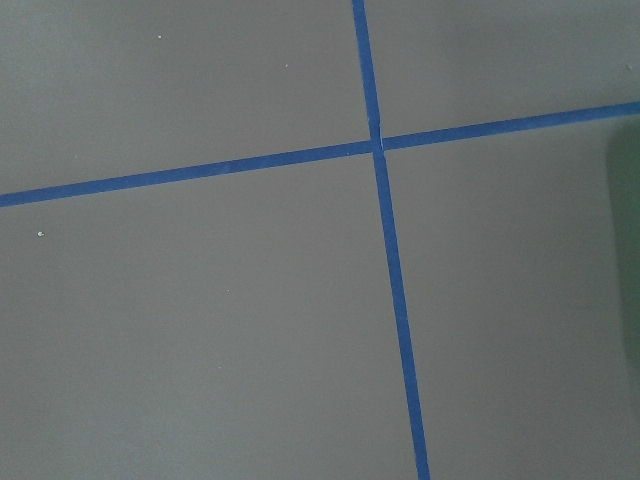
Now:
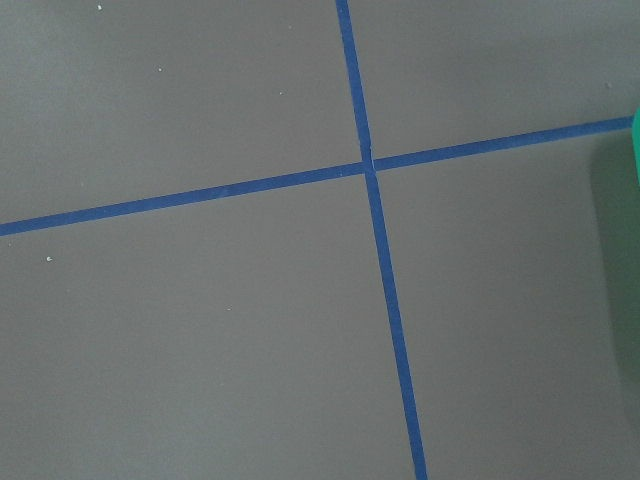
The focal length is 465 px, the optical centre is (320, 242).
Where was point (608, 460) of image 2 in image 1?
[613, 454]
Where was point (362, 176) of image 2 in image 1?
[370, 155]
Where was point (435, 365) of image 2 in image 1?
[440, 353]
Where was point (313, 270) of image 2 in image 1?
[316, 252]
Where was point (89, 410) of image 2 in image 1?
[80, 392]
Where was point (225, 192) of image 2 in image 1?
[226, 168]
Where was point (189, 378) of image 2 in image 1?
[185, 361]
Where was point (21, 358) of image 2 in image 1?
[10, 337]
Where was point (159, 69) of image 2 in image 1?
[159, 36]
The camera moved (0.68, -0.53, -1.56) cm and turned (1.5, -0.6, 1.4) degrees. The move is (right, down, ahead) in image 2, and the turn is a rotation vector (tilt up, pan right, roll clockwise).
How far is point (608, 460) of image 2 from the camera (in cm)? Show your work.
Same point in image 1: (613, 454)
Lens distortion: small
With the camera's turn undone = (613, 454) rotated by (-1.5, 0.6, -1.4) degrees = (629, 463)
Shift in x = 629 − 608 = 21 px
Pixels from centre = 629 − 320 = 309 px
Depth = (focal length × move right − pixels from centre × move ahead) / shift = (465 × 0.68 − 309 × (-1.56)) / 21 = (316.2 − (-482.04)) / 21 = 798.24 / 21 = 38.0 cm
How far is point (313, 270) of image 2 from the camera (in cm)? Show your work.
Same point in image 1: (316, 252)
Lens distortion: small
With the camera's turn undone = (316, 252) rotated by (-1.5, 0.6, -1.4) degrees = (321, 264)
Shift in x = 321 − 313 = 8 px, too small to triangulate
Depth by eye ≈ 39.3 cm
